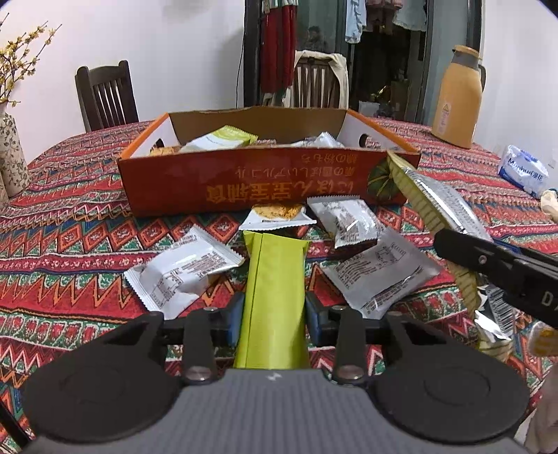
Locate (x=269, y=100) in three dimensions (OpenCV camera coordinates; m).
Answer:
(-0.043, -0.850, 1.520)

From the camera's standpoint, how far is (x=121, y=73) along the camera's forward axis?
865 mm

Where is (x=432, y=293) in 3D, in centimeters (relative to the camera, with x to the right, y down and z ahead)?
(13.4, 5.2, 19.0)

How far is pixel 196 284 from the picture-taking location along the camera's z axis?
180 mm

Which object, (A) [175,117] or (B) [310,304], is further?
(A) [175,117]

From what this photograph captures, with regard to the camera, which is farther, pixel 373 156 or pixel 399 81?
pixel 399 81

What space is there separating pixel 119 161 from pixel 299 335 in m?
0.224

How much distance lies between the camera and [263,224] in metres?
0.232

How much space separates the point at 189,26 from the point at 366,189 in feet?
6.295

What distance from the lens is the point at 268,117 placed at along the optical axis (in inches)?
16.68

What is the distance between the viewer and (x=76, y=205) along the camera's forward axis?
0.276m

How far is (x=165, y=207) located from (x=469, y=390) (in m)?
0.276

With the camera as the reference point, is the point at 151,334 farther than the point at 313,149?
No

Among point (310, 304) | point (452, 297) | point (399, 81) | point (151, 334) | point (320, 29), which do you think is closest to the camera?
point (151, 334)

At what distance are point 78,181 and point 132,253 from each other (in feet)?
0.836

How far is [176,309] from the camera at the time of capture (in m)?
0.171

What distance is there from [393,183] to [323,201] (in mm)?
91

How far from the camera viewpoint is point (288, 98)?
4.817ft

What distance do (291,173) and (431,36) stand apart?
2598 mm

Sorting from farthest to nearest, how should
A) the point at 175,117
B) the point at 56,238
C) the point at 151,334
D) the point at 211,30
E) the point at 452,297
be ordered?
the point at 211,30
the point at 175,117
the point at 56,238
the point at 452,297
the point at 151,334

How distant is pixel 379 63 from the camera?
2966mm

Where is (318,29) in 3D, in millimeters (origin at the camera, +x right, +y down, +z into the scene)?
(338, -1614, 1589)

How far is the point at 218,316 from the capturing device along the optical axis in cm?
10.3
